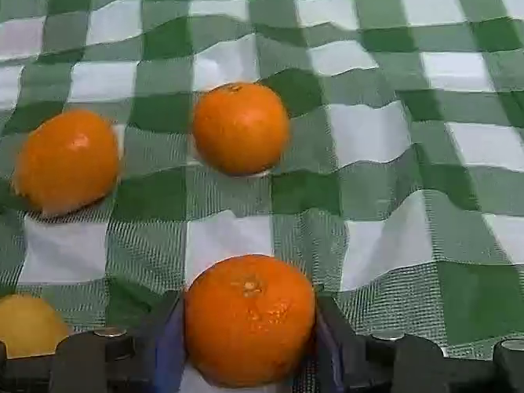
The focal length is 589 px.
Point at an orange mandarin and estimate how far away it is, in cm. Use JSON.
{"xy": [249, 321], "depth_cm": 12.8}
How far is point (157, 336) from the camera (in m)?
0.108
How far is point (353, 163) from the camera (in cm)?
21.7
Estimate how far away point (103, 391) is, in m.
0.077
